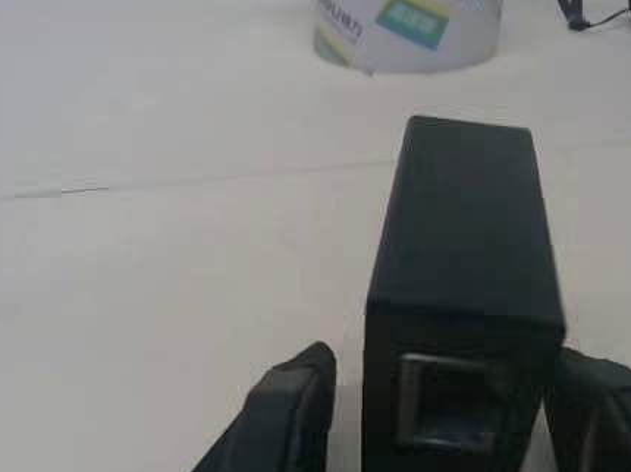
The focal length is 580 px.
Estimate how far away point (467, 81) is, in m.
0.275
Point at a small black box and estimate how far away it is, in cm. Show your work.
Pixel: (462, 337)
Endpoints: (364, 343), (553, 367)
Apparent span = sqrt((553 - 364)^2 + (367 - 343)^2) = 191 px
Real span ≈ 2.4 cm
Depth = focal length * real span / apparent span = 580 * 2.4 / 191 = 7.3 cm
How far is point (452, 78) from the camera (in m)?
0.277
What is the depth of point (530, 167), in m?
0.105
